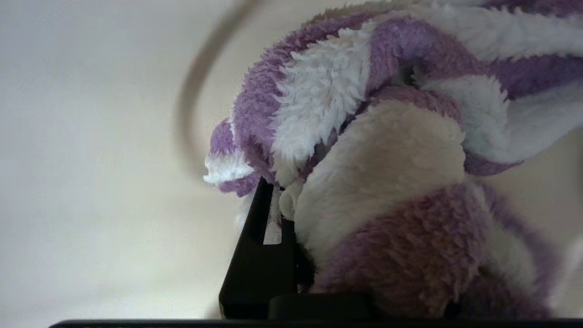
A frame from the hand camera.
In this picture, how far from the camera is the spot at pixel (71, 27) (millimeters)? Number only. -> 129
